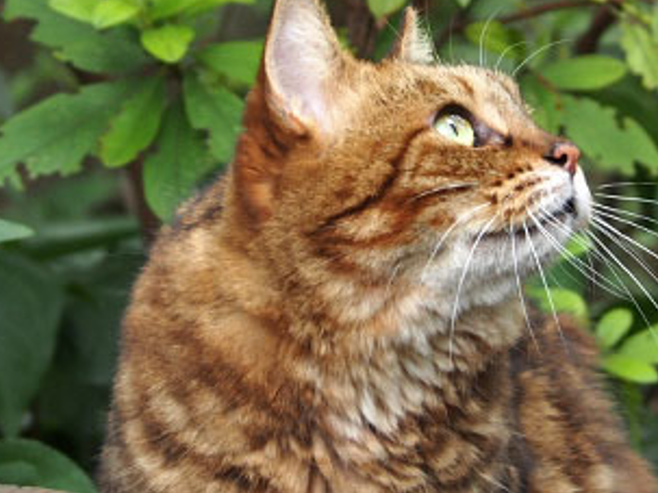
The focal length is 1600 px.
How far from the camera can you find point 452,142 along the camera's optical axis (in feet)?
8.06

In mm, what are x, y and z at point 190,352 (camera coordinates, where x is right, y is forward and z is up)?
(-212, 2474, -163)

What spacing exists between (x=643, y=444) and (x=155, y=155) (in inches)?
56.1

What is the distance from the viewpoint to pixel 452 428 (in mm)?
2423

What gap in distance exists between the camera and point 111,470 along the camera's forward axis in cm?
261

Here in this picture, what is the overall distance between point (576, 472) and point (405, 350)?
20.3 inches

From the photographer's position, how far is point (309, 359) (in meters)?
2.38

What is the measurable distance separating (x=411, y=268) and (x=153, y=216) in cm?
146

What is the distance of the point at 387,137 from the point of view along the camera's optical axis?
2.46 metres

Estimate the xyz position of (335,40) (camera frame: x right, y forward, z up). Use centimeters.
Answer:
(1, 256, 33)

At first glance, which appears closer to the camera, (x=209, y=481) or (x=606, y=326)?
(x=209, y=481)

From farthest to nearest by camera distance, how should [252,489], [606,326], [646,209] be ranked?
[646,209] → [606,326] → [252,489]

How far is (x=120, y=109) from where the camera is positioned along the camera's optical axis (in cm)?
314

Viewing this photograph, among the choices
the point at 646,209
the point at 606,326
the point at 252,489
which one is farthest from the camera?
the point at 646,209

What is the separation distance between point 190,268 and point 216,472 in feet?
1.14

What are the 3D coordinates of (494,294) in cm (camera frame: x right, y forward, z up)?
(25, 240, -7)

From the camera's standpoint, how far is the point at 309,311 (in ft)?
7.81

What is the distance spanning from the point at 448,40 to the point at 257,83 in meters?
1.09

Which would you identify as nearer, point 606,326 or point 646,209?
point 606,326

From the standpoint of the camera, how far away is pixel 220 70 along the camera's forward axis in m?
3.14

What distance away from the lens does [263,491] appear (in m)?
2.35

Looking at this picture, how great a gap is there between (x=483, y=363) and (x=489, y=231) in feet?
0.76

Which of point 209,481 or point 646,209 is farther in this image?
point 646,209
